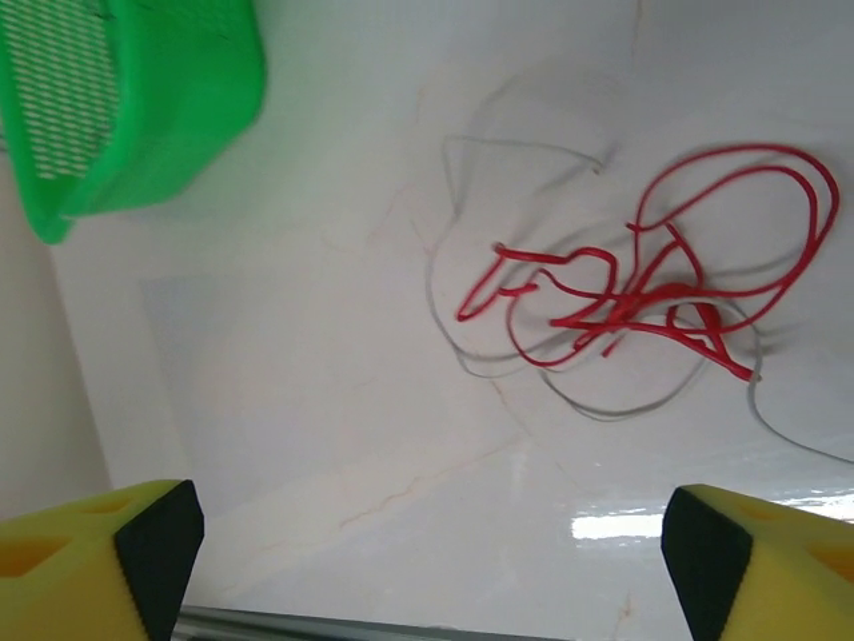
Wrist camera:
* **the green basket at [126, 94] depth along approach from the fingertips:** 20.2cm
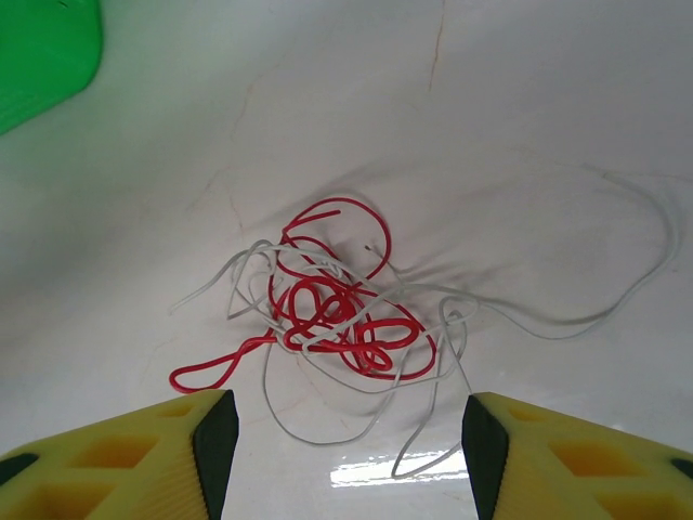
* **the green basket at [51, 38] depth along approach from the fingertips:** 21.5cm
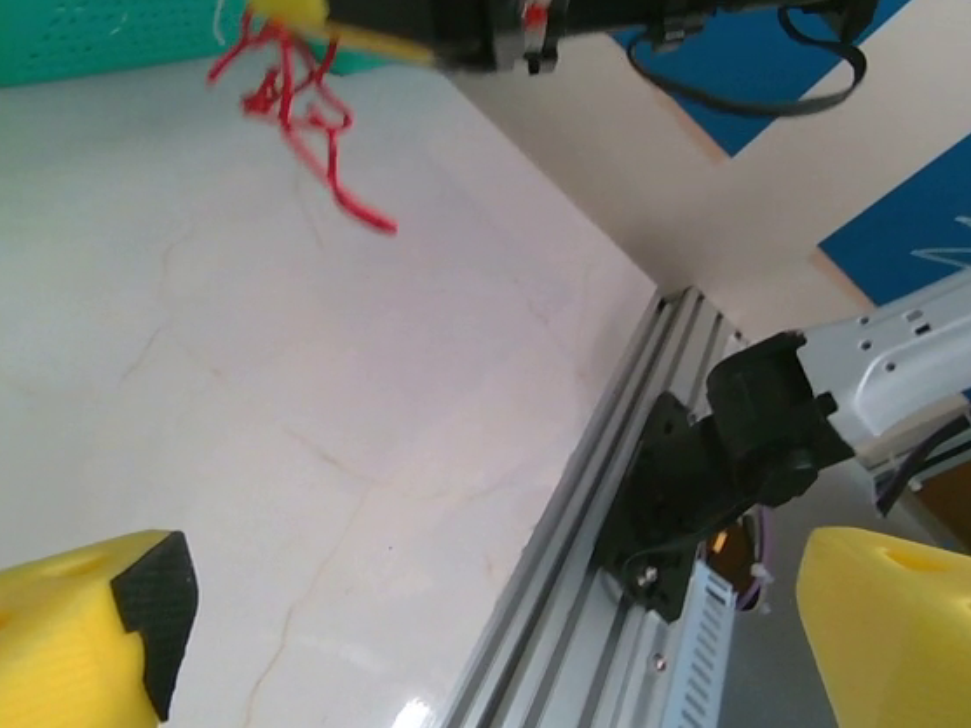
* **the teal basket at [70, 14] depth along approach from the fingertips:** 30.0cm
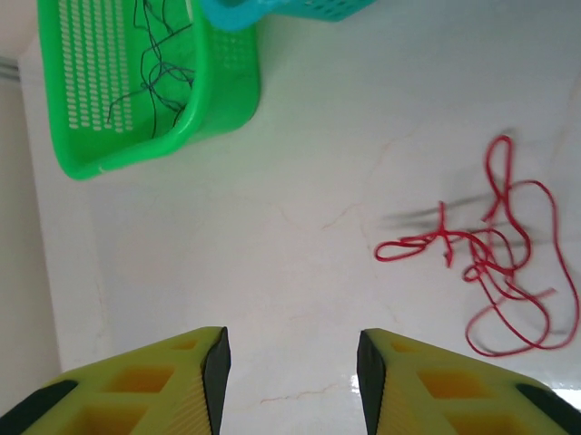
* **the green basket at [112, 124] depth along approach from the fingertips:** 35.8cm
